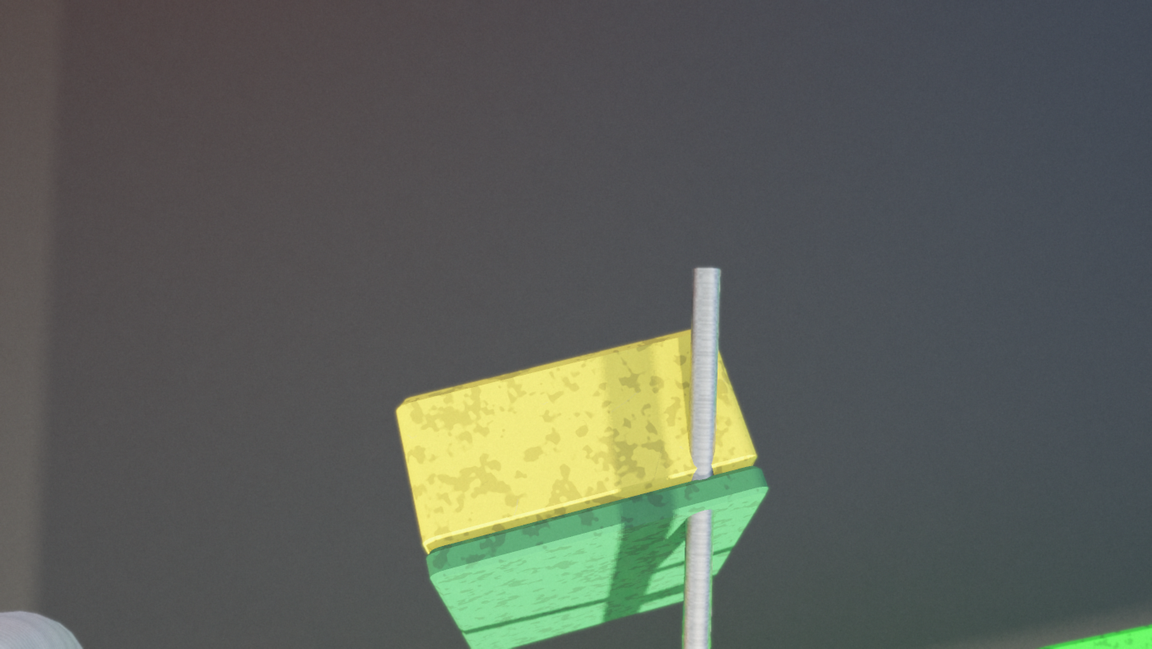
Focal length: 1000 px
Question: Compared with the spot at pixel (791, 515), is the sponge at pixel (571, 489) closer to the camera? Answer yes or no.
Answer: yes

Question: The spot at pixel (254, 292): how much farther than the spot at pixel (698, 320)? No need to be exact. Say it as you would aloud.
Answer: one hundred thirty-one centimetres

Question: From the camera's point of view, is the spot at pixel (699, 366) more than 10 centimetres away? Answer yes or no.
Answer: yes

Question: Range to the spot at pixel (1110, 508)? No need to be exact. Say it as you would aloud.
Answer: one hundred thirty-eight centimetres

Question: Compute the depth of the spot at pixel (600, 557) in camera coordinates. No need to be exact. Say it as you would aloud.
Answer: twenty-two centimetres

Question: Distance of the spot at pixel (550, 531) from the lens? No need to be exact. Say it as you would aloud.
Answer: twenty centimetres

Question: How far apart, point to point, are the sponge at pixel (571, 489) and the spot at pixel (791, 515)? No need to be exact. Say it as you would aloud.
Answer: one hundred twenty-three centimetres

